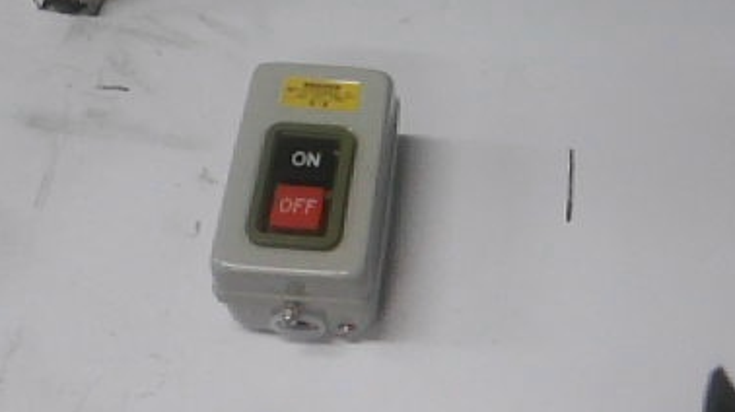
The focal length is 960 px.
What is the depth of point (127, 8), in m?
0.452
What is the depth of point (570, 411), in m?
0.359
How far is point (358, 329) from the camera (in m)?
0.361
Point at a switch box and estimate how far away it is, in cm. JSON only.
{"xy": [300, 247], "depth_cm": 33.1}
